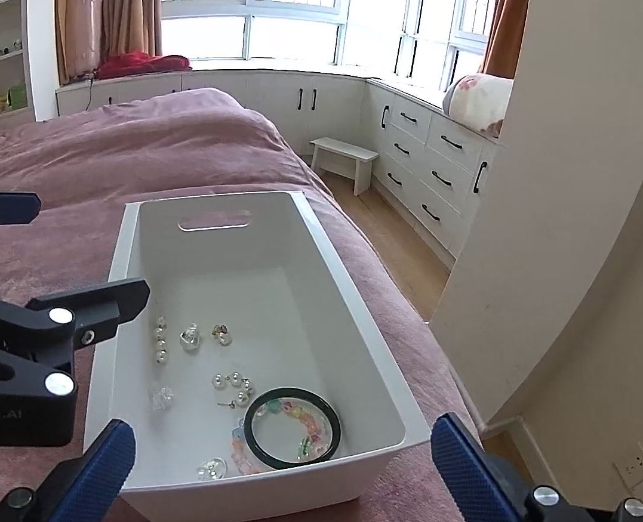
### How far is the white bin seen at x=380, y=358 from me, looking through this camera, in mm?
217 mm

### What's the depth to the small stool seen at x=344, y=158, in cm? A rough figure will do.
202 cm

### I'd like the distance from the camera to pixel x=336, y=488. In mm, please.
187 mm

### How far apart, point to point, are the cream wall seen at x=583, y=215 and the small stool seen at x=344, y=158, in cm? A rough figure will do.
156 cm

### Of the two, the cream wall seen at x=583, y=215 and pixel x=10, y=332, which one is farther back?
the cream wall seen at x=583, y=215

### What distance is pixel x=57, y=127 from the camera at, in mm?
1005 mm

